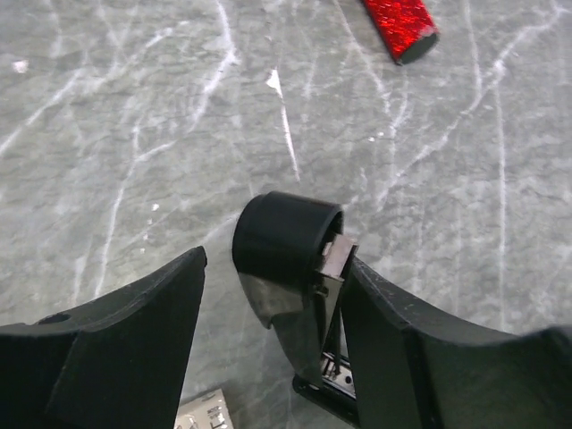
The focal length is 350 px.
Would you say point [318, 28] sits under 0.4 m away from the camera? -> yes
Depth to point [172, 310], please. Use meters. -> It's roughly 0.107 m from the lens.
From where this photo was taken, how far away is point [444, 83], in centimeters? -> About 31.9 cm from the camera.
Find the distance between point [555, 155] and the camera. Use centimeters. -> I'd estimate 32.5 cm.
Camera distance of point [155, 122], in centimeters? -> 24.6 cm or so.
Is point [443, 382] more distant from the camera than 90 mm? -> no
